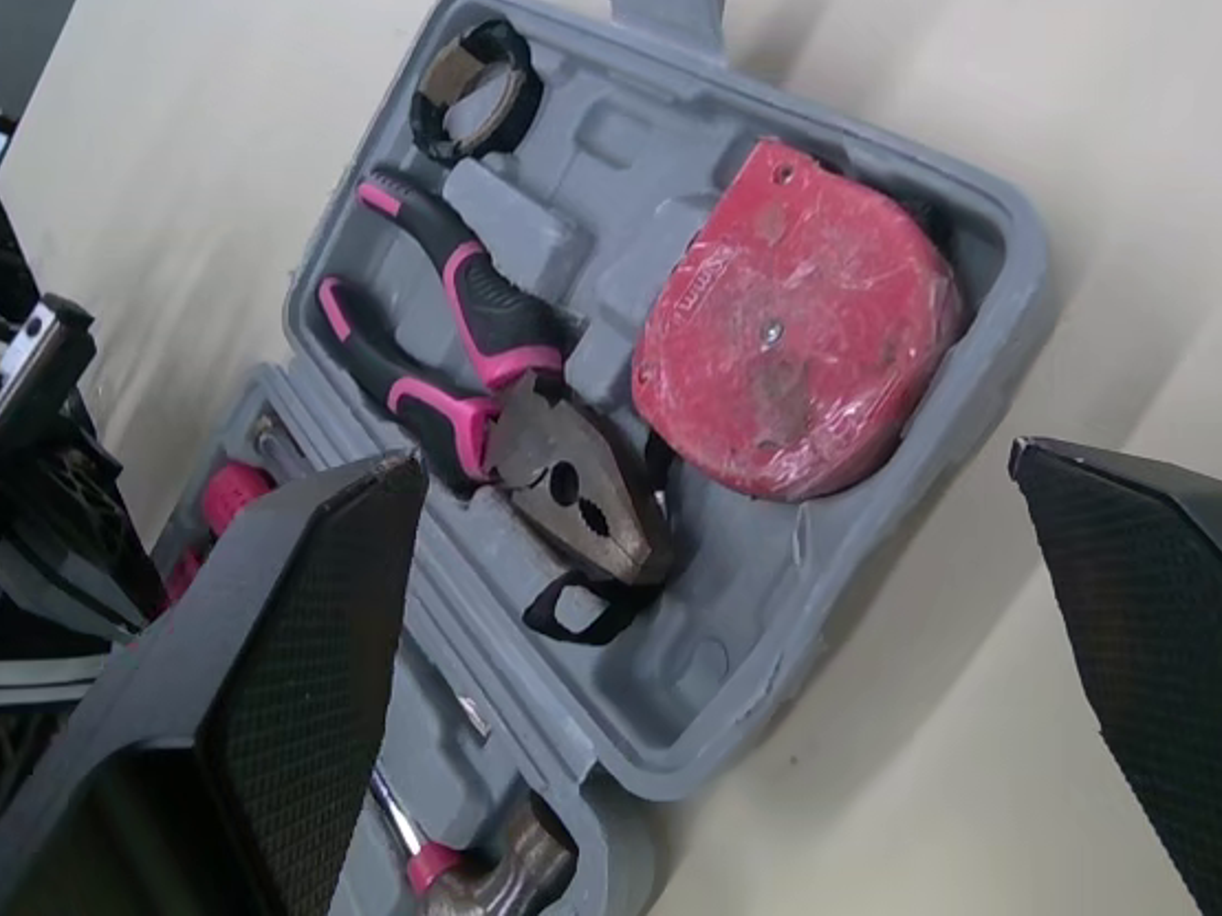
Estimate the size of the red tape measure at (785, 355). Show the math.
Actual span ≈ 5.5 cm
Edge pixels: (715, 478), (878, 193)
Apparent span = √((878 − 715)² + (478 − 193)²) = 328 px
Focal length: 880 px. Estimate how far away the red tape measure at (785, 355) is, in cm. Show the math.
Distance from the camera = focal length × actual span ÷ apparent span = 880 × 5.5 ÷ 328 = 14.8 cm
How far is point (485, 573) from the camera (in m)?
0.192
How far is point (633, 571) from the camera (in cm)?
16.6
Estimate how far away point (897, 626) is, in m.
0.149
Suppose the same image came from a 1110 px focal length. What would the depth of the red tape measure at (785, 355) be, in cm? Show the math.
Distance from the camera = focal length × actual span ÷ apparent span = 1110 × 5.5 ÷ 328 = 18.6 cm
